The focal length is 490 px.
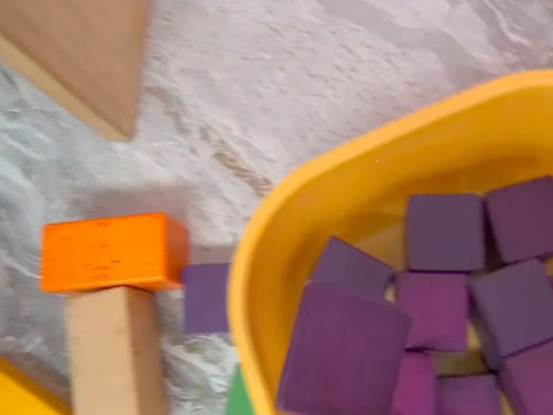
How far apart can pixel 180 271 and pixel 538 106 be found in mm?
166

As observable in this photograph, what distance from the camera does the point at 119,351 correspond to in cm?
21.5

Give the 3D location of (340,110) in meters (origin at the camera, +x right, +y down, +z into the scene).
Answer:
(0.034, -0.044, 0.254)

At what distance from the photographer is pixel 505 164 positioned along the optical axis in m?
0.208

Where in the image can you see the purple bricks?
(341, 357)

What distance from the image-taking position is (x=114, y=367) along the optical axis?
21.4 cm

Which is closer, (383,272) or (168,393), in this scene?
(383,272)

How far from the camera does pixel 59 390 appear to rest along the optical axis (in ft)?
0.811

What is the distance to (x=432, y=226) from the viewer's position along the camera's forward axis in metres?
0.197

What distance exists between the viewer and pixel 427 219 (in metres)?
0.198

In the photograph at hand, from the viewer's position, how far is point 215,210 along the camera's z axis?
0.254 metres

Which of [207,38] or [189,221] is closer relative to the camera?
[189,221]

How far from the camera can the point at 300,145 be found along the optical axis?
10.00 inches

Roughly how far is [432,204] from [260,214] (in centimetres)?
7.2

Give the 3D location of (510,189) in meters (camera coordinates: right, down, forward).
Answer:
(0.096, -0.006, 0.195)

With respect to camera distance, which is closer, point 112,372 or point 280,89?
point 112,372

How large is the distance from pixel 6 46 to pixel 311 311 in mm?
140

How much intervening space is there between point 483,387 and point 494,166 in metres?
0.088
